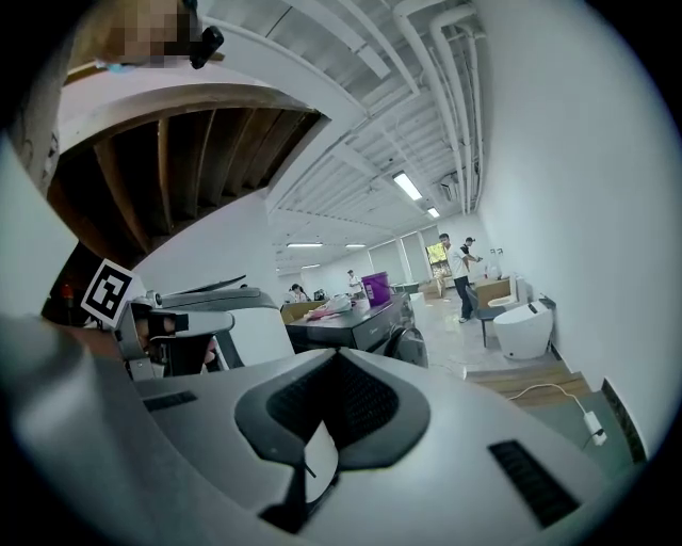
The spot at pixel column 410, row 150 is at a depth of 191.2 centimeters.
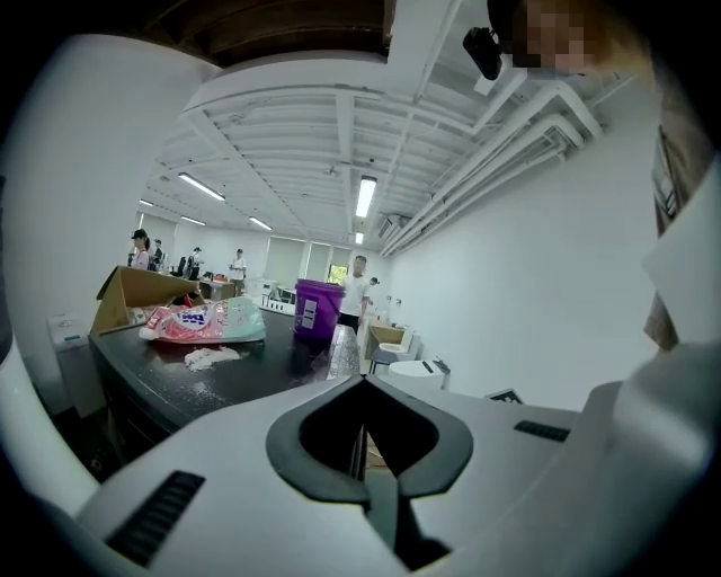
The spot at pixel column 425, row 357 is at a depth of 239.0 centimeters.
